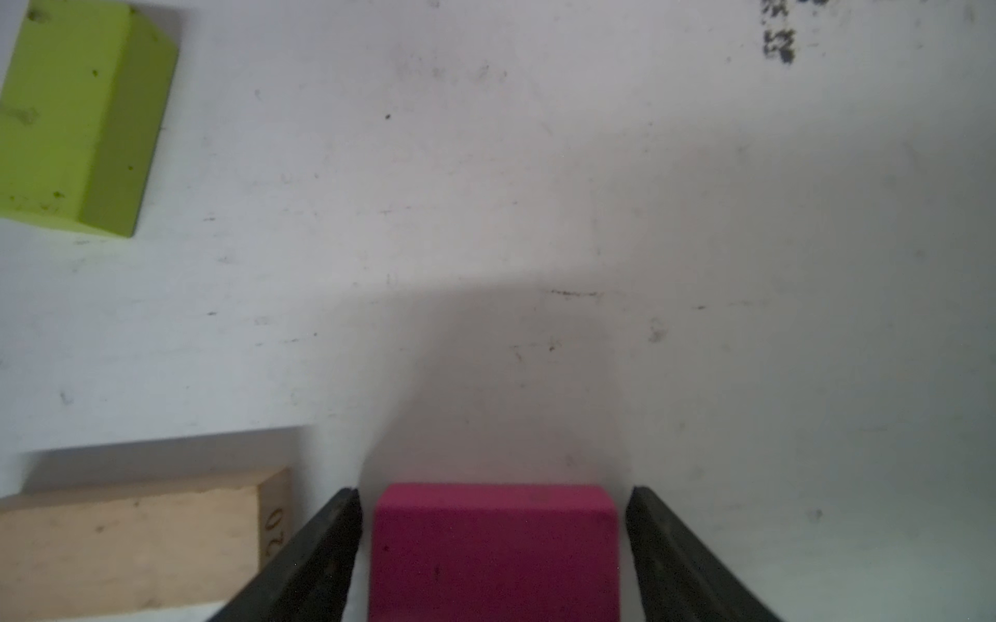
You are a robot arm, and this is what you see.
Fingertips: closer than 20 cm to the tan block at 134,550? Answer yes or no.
Yes.

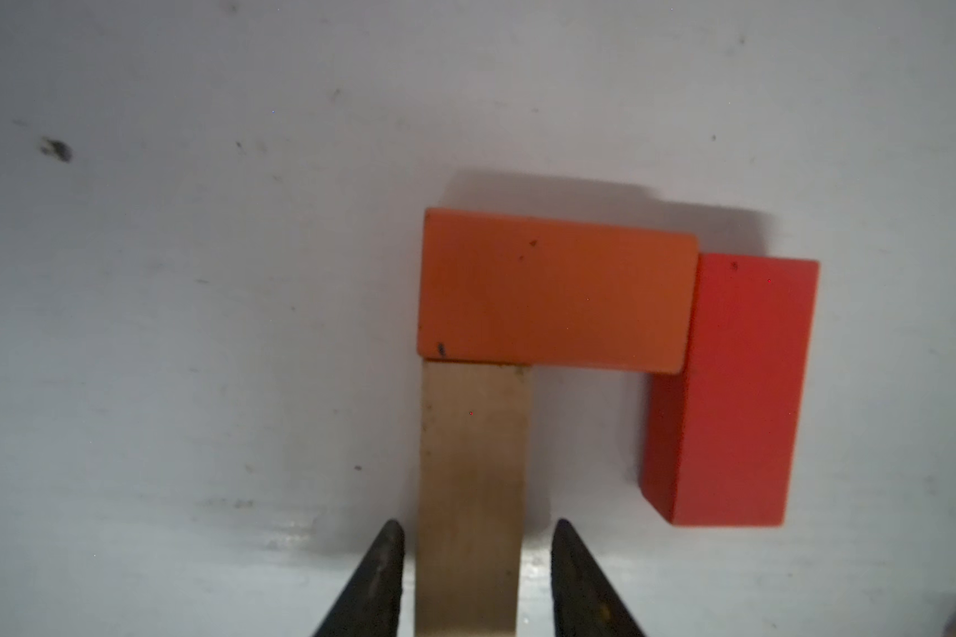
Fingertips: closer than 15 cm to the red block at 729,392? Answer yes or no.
Yes.

